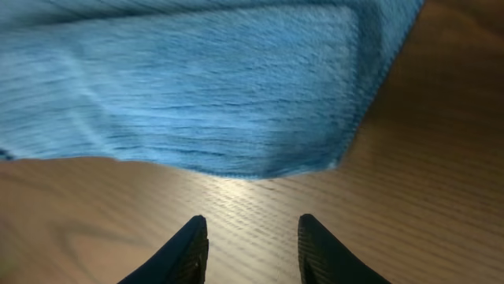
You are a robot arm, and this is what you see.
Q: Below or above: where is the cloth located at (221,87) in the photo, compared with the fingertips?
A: above
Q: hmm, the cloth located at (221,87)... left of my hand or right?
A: left
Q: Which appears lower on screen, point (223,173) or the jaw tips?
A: the jaw tips
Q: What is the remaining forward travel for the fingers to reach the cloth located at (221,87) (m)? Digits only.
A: 0.062
